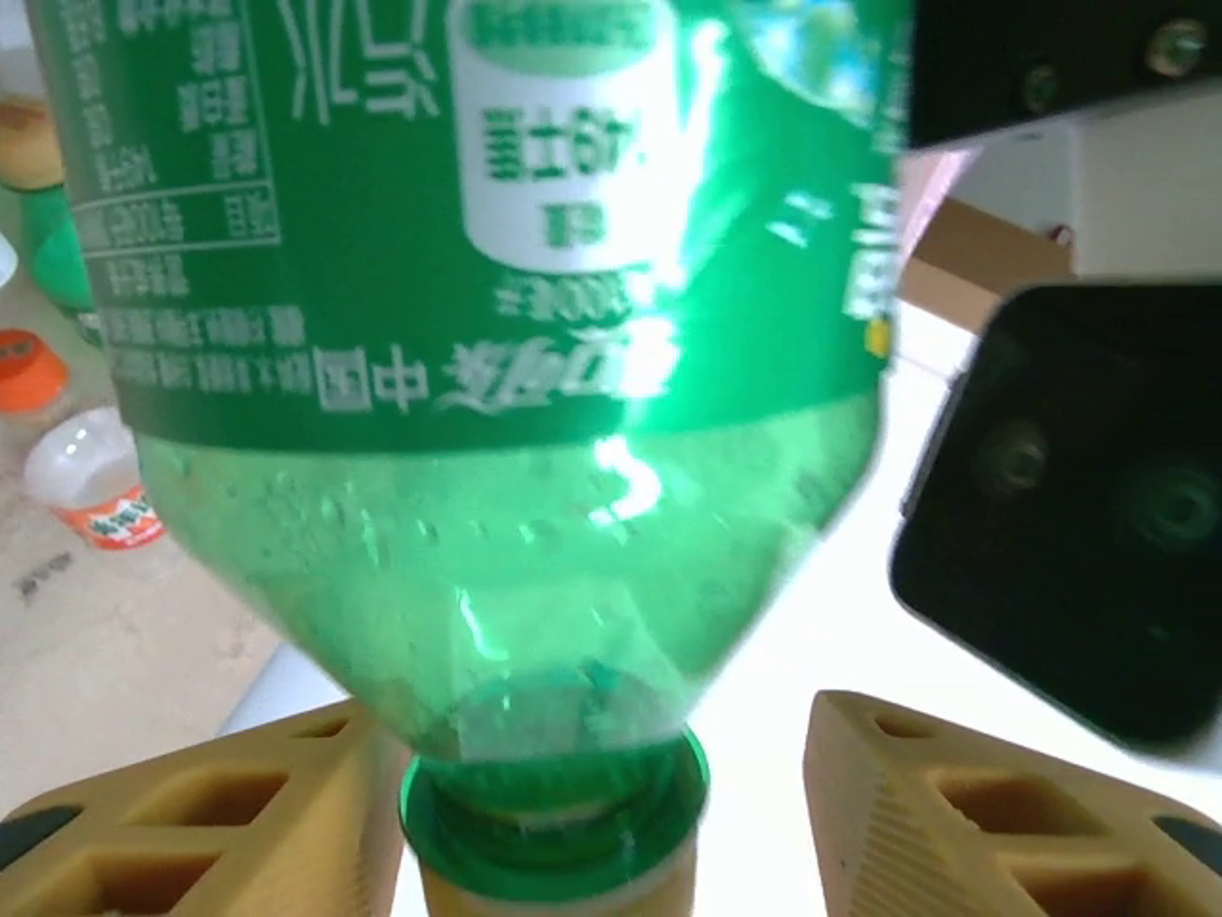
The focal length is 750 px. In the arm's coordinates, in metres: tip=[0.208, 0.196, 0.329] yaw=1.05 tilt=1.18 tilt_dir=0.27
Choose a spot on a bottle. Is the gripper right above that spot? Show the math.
Bottle: at (31, 167)
Spot straight below the gripper: left of the image
Error right in the image ≈ 0.058 m
Error up in the image ≈ -0.099 m
Image right, in the arm's axes = (cos(yaw), sin(yaw)) = (cos(1.05), sin(1.05)) = (0.498, 0.867)
Image up, in the arm's axes = (-sin(yaw), cos(yaw)) = (-0.867, 0.498)
Move = error right · image right + error up · image up = 0.058 · (0.498, 0.867) + (-0.099) · (-0.867, 0.498) = (0.115, 0.001) m
Target = tip + move = (0.208, 0.196) + (0.115, 0.001) = (0.323, 0.197) m
Distance to move = √(0.115² + 0.001²) = 0.115 m
Lined up (within 0.02 m)? 0.115 ≥ 0.02, so no
